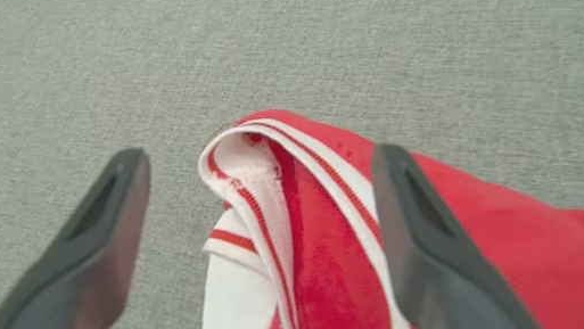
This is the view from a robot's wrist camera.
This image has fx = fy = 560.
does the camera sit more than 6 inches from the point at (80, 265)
No

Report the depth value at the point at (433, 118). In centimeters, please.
About 22.9 centimeters

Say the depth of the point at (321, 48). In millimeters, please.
About 269 millimeters

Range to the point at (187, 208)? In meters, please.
About 0.244 meters

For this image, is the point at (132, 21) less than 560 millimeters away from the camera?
Yes

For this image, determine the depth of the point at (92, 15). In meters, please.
About 0.357 meters

